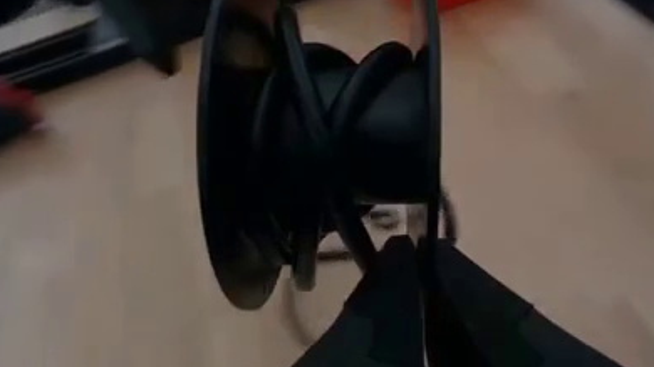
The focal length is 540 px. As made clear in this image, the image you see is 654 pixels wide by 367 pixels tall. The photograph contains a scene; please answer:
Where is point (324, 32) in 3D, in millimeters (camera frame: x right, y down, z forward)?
(-1, -139, 499)

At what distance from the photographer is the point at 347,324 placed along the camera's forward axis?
0.070 meters

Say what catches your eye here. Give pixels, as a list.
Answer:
- spool [312, 173]

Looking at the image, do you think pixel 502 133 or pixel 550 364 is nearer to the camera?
pixel 550 364

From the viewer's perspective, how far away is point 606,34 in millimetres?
403

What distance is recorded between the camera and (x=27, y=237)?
1.346 ft

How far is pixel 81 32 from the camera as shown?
1.853ft

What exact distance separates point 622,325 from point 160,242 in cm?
28.4

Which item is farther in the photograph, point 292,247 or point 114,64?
point 114,64

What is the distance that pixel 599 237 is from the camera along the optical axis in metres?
0.292

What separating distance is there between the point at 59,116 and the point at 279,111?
46.5 centimetres

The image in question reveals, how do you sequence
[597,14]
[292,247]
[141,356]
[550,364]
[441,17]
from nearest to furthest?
[550,364] → [292,247] → [141,356] → [597,14] → [441,17]

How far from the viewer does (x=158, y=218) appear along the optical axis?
1.279 feet

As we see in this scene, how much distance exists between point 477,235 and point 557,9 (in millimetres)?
243

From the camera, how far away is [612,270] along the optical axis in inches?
10.90

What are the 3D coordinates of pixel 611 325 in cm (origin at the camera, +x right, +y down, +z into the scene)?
(14.1, 7.1, 25.8)

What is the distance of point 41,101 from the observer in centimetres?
53.6

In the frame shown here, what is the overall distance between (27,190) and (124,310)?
0.171m
